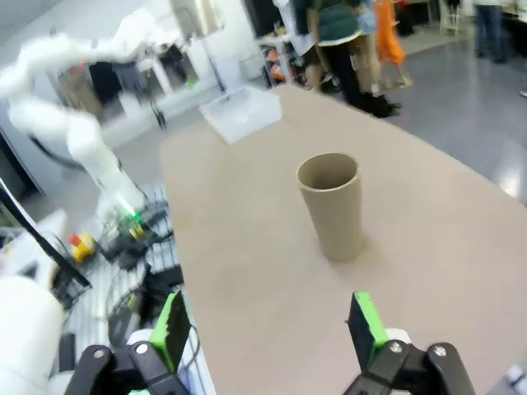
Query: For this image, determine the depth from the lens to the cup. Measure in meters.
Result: Depth: 0.373 m.
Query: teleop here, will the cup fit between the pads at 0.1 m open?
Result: yes
